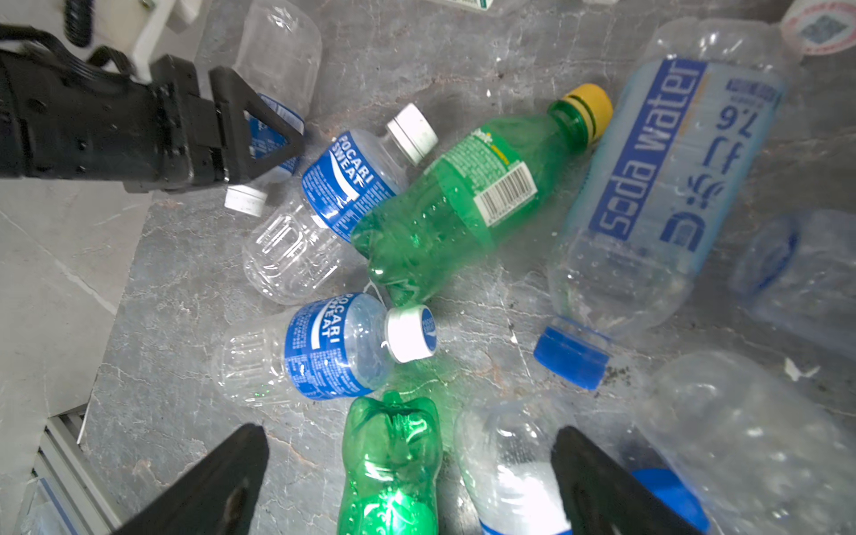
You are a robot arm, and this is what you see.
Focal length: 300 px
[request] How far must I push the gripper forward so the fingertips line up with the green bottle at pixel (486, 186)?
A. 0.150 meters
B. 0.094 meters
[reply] B
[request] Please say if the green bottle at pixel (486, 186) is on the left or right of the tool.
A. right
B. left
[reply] A
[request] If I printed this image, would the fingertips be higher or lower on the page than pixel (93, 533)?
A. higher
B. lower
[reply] A
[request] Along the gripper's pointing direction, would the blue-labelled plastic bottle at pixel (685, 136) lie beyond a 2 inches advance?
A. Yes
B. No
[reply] A
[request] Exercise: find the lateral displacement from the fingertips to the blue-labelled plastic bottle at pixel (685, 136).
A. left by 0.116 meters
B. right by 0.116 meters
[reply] B
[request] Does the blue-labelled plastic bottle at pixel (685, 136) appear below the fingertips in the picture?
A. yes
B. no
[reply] B
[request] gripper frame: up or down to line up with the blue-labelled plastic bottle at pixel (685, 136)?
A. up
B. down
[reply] A
